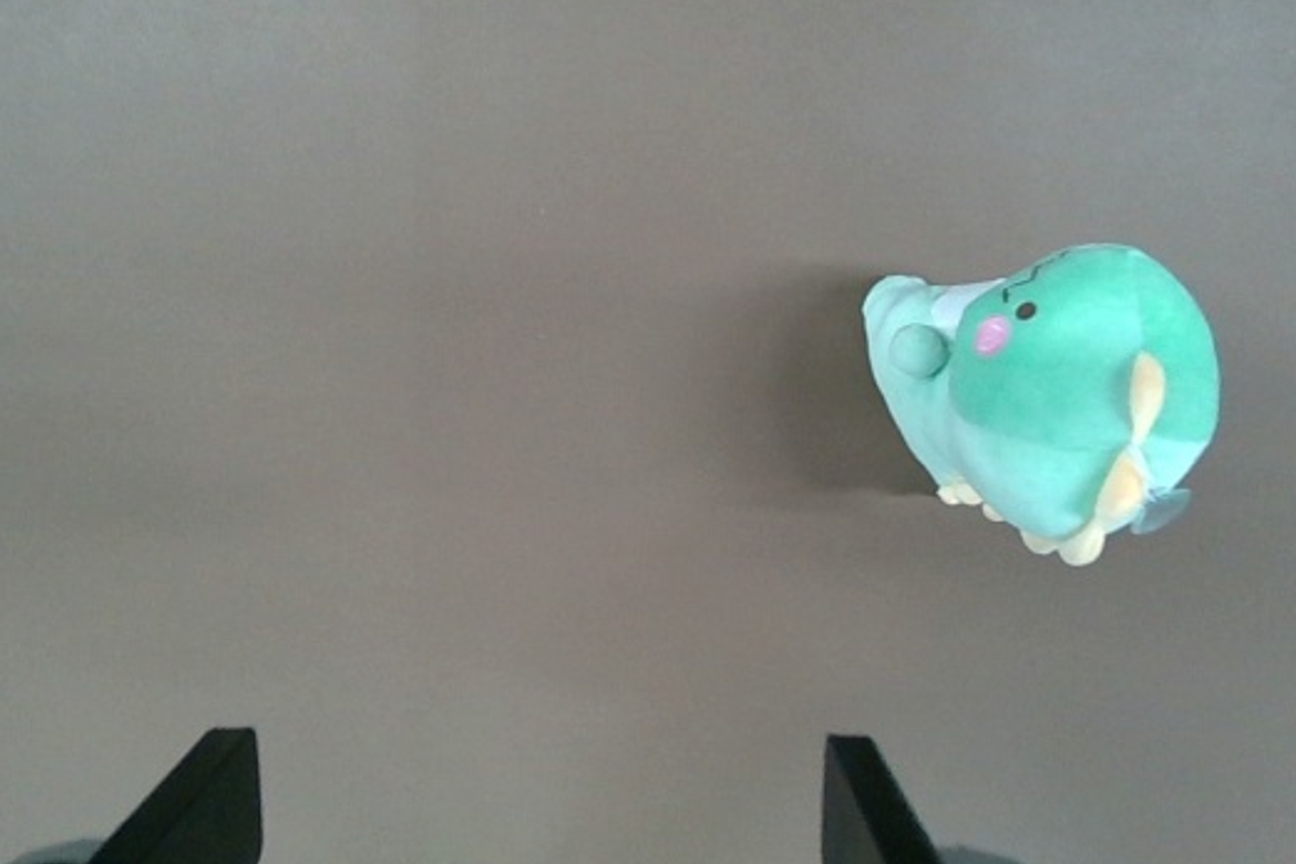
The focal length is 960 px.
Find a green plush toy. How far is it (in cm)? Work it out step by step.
Pixel: (1051, 391)
Endpoints: (1029, 270), (1077, 564)
Size in the image = sqrt((1077 - 1029)**2 + (564 - 270)**2) = 298 px
Actual size ~ 12.5 cm
Distance = focal length * actual size / size in the image = 960 * 12.5 / 298 = 40.3 cm
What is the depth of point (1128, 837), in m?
0.63
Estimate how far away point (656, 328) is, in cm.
54.3
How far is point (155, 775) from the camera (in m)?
0.62
